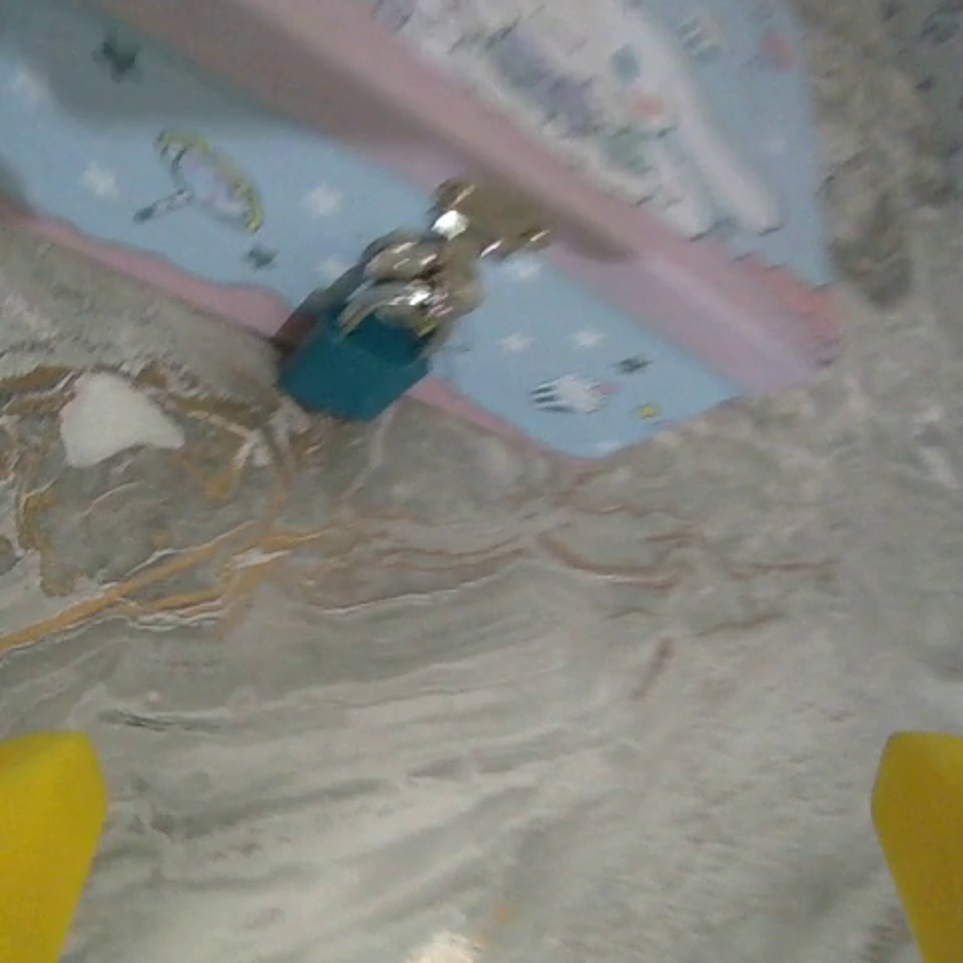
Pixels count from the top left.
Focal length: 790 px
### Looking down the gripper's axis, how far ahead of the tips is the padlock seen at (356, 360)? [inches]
3.3 in along the approach axis.

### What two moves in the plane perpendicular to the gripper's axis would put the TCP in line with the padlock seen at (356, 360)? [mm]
To center the padlock seen at (356, 360) on the tool axis, the gripper moves 26 mm to the left and 26 mm up.

